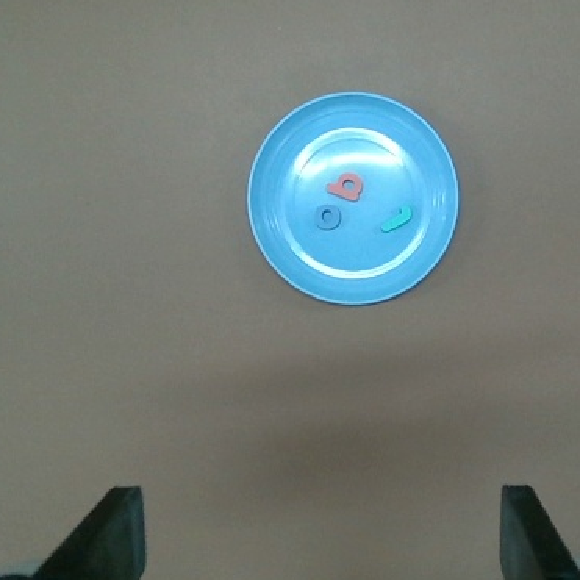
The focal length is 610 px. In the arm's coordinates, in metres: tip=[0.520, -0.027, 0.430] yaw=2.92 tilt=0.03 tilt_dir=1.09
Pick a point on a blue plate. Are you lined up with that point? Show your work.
Blue plate: at (352, 191)
Going straight down, the gripper lands at: (356, 279)
Offset right in the picture ≈ -0.002 m
Offset up in the picture ≈ 0.086 m
Picture right, in the arm's axes = (cos(yaw), sin(yaw)) = (cos(2.92), sin(2.92)) = (-0.976, 0.220)
Picture up, in the arm's axes = (-sin(yaw), cos(yaw)) = (-0.220, -0.976)
Move = offset right * picture right + offset up * picture up = -0.002 * (-0.976, 0.220) + 0.086 * (-0.220, -0.976) = (-0.017, -0.084) m
New position = tip + move = (0.520, -0.027) + (-0.017, -0.084) = (0.503, -0.111) m
Distance to move = sqrt((-0.017)^2 + (-0.084)^2) = 0.086 m
Lined up (within 0.02 m)? 0.086 >= 0.02, so no
